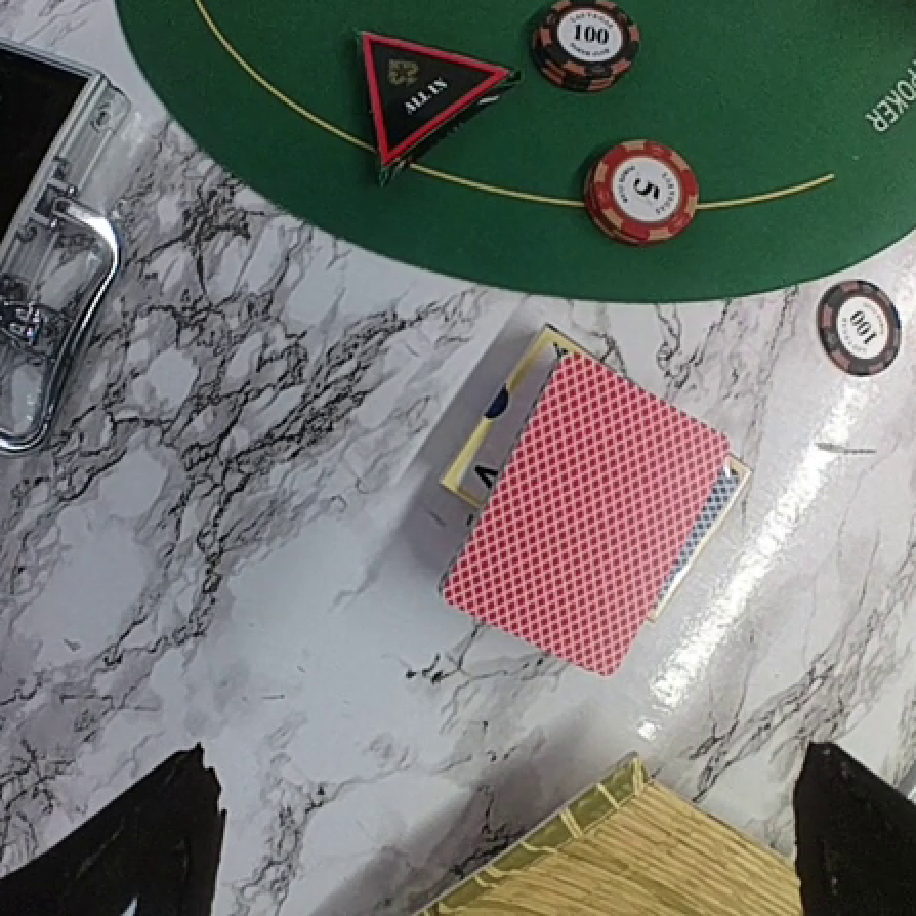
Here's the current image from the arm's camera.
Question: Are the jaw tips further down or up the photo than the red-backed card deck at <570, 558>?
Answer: down

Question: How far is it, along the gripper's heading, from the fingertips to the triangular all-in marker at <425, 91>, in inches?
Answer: 8.2 inches

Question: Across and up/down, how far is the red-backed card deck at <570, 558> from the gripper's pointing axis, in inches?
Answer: 0.8 inches right and 1.5 inches down

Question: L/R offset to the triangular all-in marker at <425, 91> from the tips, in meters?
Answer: 0.029 meters left

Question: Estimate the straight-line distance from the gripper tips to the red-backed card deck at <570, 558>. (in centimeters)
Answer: 12.6 centimeters

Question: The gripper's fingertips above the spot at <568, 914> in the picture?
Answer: yes

